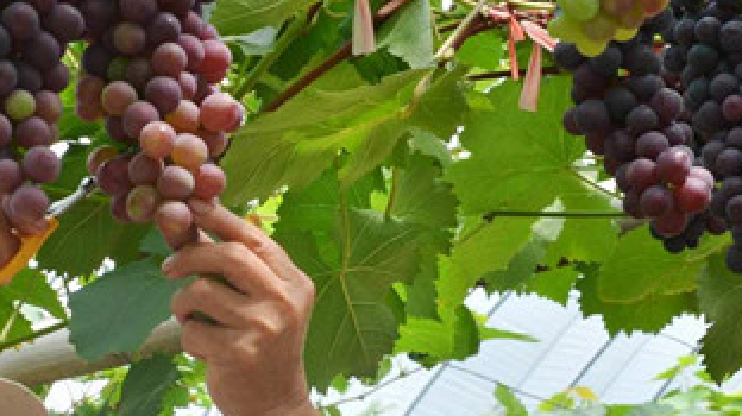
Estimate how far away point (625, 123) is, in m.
1.57
